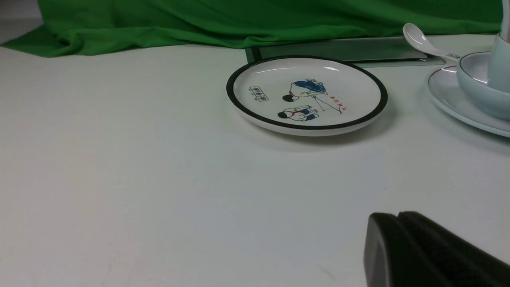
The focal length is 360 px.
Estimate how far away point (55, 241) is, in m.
0.268
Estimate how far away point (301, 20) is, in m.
0.593
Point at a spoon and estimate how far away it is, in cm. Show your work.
Position in the image: (415, 37)
Edges: (402, 28), (446, 58)
Apparent size = √((446 − 402)² + (58 − 28)²) = 53 px
True size ≈ 8.1 cm
Distance = focal length × true size / apparent size = 360 × 8.1 / 53 = 55.0 cm
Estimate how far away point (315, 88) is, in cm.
46.0
